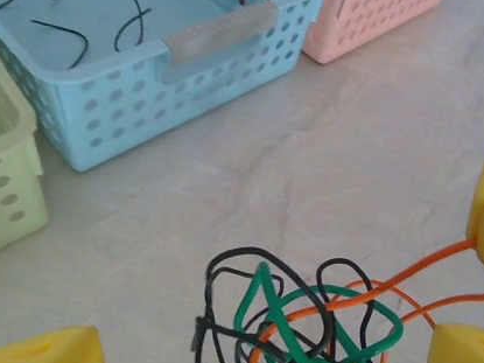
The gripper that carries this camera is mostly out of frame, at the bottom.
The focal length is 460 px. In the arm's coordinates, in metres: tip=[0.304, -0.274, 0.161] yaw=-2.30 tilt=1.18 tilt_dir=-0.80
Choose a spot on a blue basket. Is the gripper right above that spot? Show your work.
Blue basket: pixel (221, 27)
Going straight down, the gripper lands: below the image
Error right in the image ≈ -0.015 m
Error up in the image ≈ 0.194 m
Image right, in the arm's axes = (cos(yaw), sin(yaw)) = (cos(-2.30), sin(-2.30)) = (-0.666, -0.746)
Image up, in the arm's axes = (-sin(yaw), cos(yaw)) = (0.746, -0.666)
Move = error right × image right + error up × image up = -0.015 × (-0.666, -0.746) + 0.194 × (0.746, -0.666) = (0.155, -0.118) m
Target = tip + move = (0.304, -0.274) + (0.155, -0.118) = (0.459, -0.392) m
Length of the move = √(0.155² + (-0.118)²) = 0.195 m
Lined up (within 0.02 m)? 0.195 ≥ 0.02, so no
